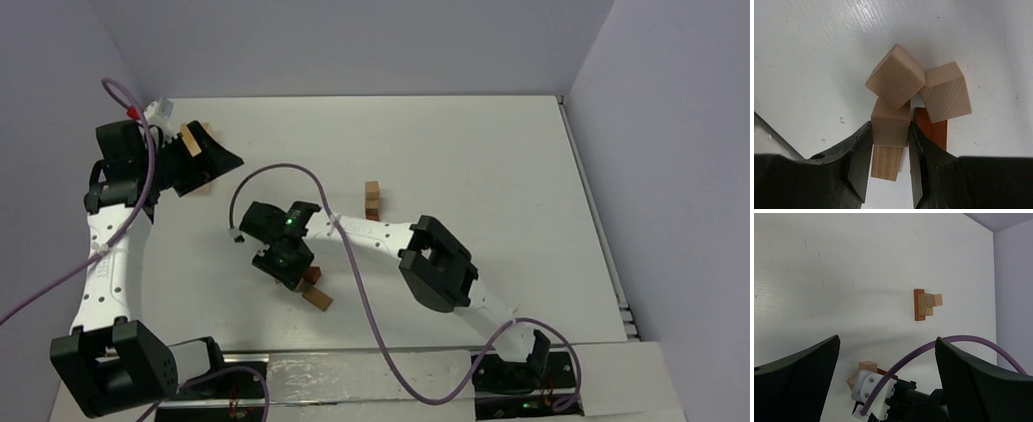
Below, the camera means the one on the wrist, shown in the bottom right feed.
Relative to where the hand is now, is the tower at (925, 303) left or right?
Hmm, right.
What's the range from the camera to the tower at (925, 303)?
That's 44.8 cm.
